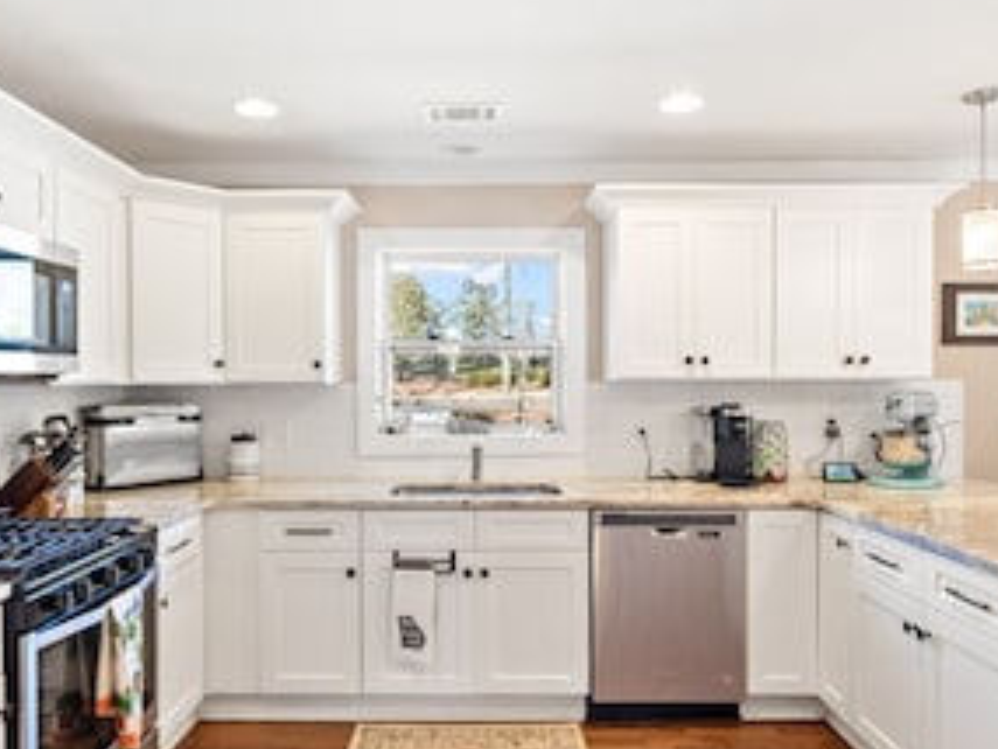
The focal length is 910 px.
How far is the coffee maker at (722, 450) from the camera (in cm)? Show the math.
Opposite edges: (726, 402), (726, 485)
Actual size ≈ 37.2 cm
Apparent size = 485 − 402 = 83 px
Depth = focal length × actual size ÷ apparent size = 910 × 37.2 ÷ 83 = 407.9 cm
